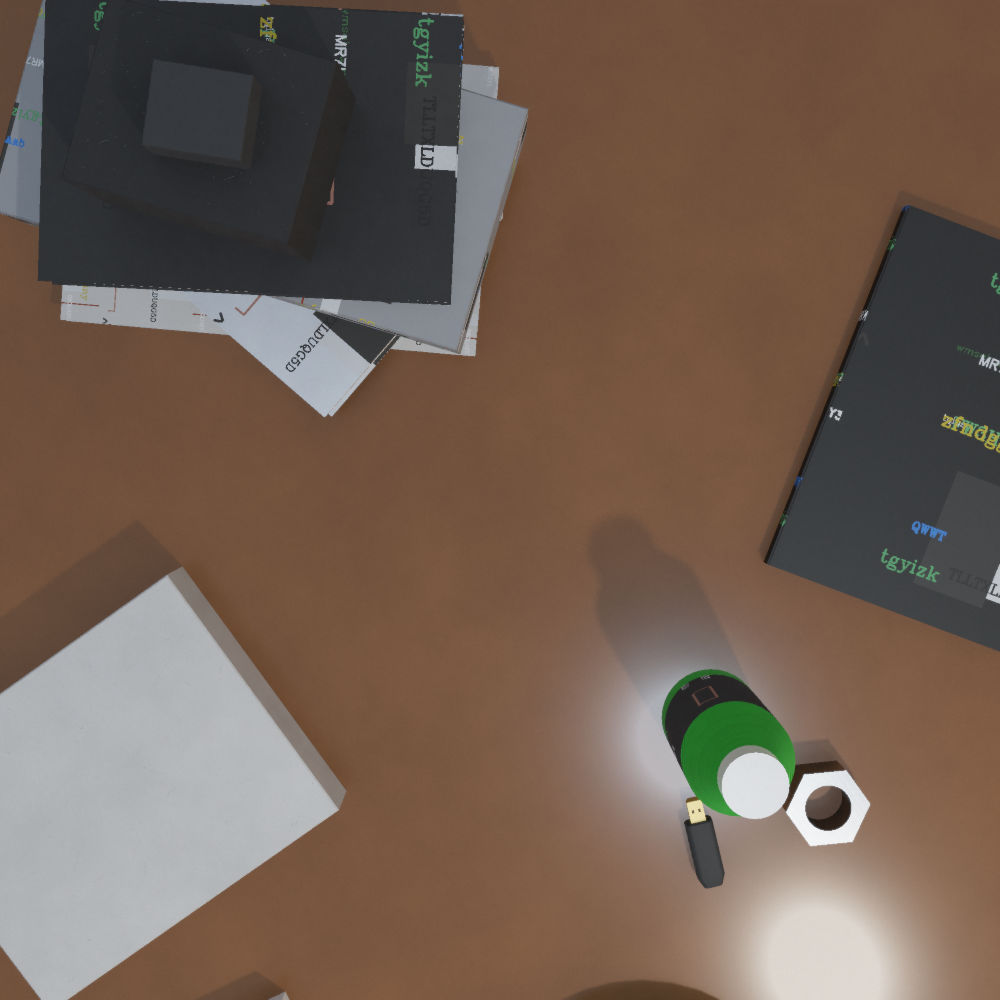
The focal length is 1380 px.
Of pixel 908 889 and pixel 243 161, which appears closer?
pixel 243 161

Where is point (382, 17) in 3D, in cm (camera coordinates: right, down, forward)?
(-5.1, -20.8, 59.6)

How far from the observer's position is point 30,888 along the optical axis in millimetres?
713

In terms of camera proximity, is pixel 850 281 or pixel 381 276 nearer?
pixel 381 276

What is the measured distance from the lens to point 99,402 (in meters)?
0.731

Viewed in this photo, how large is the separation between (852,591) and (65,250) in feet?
1.400

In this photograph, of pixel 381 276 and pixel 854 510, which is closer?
pixel 381 276

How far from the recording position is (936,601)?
72.8 cm

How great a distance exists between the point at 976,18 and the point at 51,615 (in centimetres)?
58.0

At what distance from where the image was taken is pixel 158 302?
71.5cm

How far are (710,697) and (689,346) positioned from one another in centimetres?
18.5

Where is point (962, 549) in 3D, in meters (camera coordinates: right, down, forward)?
(0.244, 0.026, 0.726)

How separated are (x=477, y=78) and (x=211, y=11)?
0.520 feet

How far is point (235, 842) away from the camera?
711 mm

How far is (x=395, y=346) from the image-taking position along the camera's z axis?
717 mm

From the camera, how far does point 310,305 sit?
2.051ft

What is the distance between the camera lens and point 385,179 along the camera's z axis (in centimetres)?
60.1
